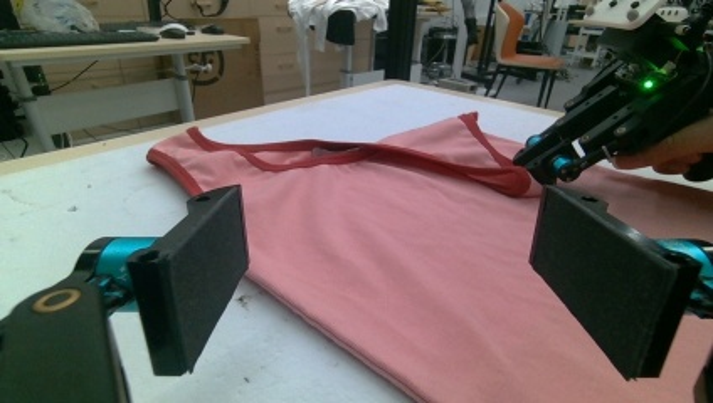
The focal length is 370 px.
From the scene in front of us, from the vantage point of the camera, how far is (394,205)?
0.267 metres

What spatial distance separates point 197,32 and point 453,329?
1.642 metres

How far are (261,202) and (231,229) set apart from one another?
0.171 meters

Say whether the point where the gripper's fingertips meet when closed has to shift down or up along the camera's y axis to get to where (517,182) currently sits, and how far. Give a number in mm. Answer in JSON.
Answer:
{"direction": "up", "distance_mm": 23}

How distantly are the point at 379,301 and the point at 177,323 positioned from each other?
4.94 inches

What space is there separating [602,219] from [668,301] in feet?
0.071

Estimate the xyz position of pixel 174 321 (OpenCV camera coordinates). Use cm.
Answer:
(-3.4, 2.3, 6.8)

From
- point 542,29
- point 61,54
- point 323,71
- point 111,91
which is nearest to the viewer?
point 61,54

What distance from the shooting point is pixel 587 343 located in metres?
0.166

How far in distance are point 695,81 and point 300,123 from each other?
342mm

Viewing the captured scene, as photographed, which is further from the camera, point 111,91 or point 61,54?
point 111,91

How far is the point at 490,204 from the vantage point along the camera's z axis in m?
0.276

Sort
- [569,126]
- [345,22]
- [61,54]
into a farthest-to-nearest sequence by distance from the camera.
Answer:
[345,22]
[61,54]
[569,126]

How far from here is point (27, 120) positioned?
4.373ft

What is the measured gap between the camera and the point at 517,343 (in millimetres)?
164

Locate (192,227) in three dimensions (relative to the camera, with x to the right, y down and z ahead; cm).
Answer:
(-3.5, 0.6, 7.7)

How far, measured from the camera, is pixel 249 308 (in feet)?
0.574

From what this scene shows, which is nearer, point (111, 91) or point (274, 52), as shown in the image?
point (111, 91)

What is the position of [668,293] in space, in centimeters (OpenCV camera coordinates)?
(5.5, 1.6, 6.4)

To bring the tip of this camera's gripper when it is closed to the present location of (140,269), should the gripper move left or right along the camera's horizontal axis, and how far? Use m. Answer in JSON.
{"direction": "left", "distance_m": 0.048}

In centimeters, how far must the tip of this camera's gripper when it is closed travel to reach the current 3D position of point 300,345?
7.9

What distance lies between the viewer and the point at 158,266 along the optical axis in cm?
6.5

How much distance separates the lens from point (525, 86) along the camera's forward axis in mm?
3441

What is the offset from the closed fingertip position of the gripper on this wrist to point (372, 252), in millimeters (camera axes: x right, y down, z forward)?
(0, 23, 104)

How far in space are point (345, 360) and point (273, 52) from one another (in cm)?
244.3

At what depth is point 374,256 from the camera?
0.215 meters

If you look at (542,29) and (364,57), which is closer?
(364,57)
